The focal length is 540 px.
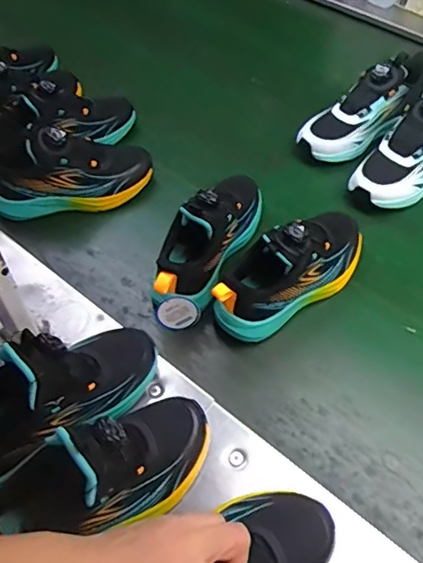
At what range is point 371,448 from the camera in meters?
0.552

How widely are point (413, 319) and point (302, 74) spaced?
107.6 cm

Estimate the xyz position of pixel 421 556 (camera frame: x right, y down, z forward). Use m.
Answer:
(0.192, 0.250, 0.504)

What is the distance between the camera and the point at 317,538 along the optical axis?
1.450ft

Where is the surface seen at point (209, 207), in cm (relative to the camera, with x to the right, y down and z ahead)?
(-0.2, -8.3, 59.2)

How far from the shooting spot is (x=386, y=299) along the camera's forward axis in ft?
2.155

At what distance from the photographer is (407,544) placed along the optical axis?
51.0cm

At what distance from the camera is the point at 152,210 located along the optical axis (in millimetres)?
710

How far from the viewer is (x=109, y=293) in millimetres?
658

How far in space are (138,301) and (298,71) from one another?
113.3cm

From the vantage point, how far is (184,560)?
0.343 metres

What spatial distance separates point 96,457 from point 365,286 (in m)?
0.400

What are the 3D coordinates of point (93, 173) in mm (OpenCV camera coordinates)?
(-156, -143, 697)

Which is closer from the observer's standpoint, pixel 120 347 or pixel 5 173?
pixel 120 347

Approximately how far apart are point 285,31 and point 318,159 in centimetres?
99.7

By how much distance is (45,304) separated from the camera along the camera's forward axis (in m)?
0.617

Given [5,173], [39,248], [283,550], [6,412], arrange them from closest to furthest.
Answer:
[283,550]
[6,412]
[5,173]
[39,248]

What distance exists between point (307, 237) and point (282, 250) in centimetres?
3.6

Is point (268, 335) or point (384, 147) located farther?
point (384, 147)

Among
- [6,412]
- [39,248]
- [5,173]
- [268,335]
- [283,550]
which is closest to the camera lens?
[283,550]

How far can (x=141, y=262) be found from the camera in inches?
26.23

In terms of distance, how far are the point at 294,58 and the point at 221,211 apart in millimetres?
1189

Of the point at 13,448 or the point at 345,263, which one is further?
the point at 345,263
